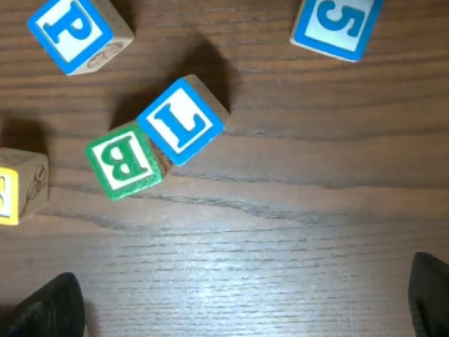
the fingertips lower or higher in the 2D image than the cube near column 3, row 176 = Lower.
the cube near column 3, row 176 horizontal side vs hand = Left.
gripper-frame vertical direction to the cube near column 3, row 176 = Down.
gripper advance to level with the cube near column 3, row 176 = 0.10 metres.
